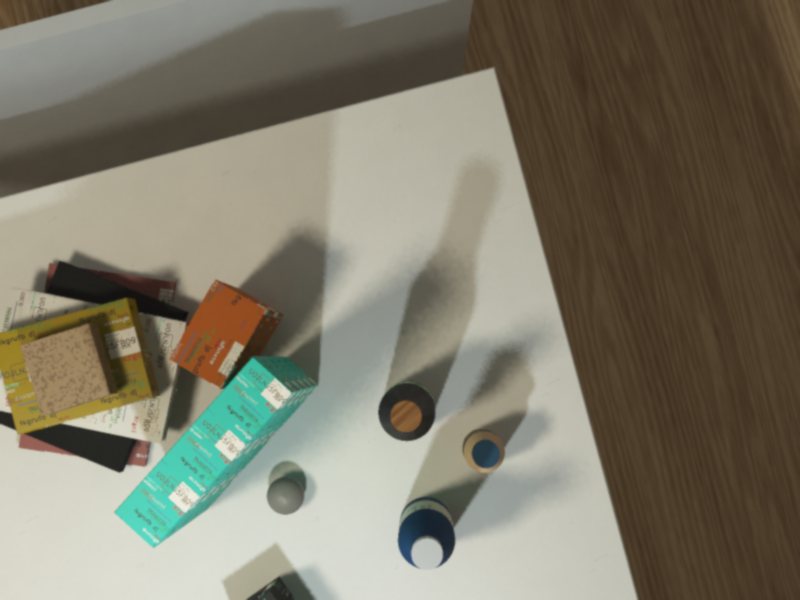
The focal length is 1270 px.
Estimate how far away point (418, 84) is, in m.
2.005
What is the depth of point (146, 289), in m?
1.451
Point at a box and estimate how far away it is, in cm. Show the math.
Position in the image: (225, 334)
Endpoints: (202, 378), (250, 295)
Size in the image = √((250 − 202)² + (378 − 295)²) = 96 px
True size ≈ 9.8 cm
Depth = focal length × true size ÷ size in the image = 1270 × 9.8 ÷ 96 = 129.6 cm
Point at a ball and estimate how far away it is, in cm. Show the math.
Position in the image: (285, 495)
Endpoints: (267, 496), (304, 496)
Size in the image = 304 − 267 = 37 px
True size ≈ 4.1 cm
Depth = focal length × true size ÷ size in the image = 1270 × 4.1 ÷ 37 = 140.7 cm
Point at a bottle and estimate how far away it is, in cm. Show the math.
Position in the image: (407, 411)
Endpoints: (386, 432), (428, 391)
Size in the image = √((428 − 386)² + (432 − 391)²) = 59 px
True size ≈ 6.1 cm
Depth = focal length × true size ÷ size in the image = 1270 × 6.1 ÷ 59 = 131.3 cm
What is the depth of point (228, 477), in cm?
131.8
